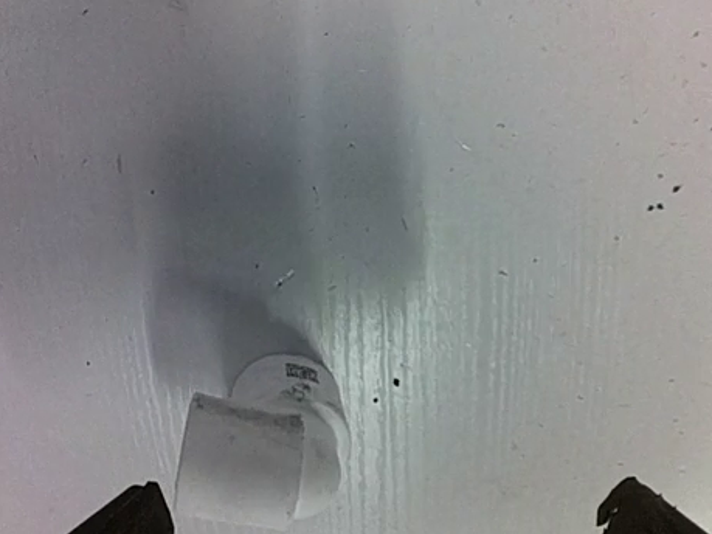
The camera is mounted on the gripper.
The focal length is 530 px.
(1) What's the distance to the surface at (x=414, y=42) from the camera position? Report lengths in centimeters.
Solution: 15.4 centimeters, roughly.
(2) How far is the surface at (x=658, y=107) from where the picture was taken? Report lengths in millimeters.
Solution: The camera is 173 millimeters from the surface at (x=658, y=107).
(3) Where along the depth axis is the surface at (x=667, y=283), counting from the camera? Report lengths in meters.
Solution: It's 0.192 meters away.
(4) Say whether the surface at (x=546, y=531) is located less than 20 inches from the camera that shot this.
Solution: Yes.
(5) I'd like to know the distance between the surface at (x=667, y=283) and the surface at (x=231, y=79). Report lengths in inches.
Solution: That's roughly 7.2 inches.
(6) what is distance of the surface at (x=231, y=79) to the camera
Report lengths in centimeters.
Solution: 14.9 centimeters from the camera.
